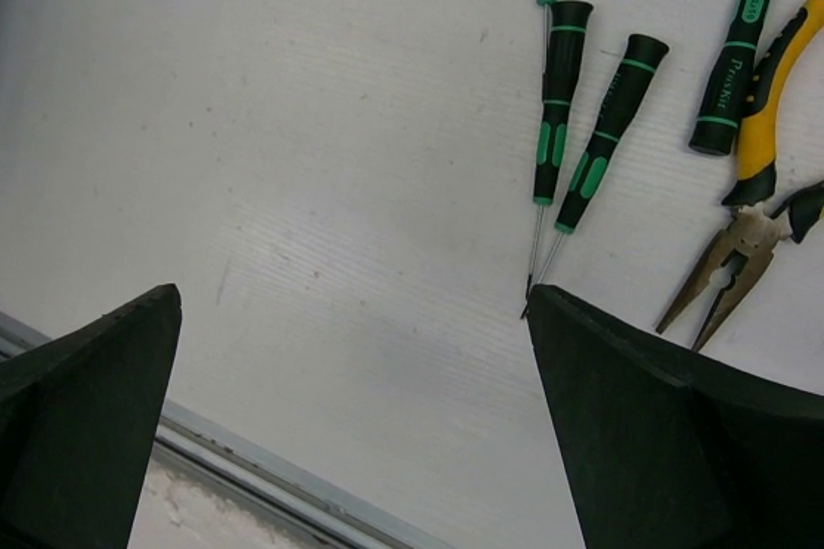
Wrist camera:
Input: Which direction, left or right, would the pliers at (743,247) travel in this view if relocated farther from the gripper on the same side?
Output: right
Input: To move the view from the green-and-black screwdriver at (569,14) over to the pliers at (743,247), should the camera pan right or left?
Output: right
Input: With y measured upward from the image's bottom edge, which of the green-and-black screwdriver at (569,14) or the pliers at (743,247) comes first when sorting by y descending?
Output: the green-and-black screwdriver
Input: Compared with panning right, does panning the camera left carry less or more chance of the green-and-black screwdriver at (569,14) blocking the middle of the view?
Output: less
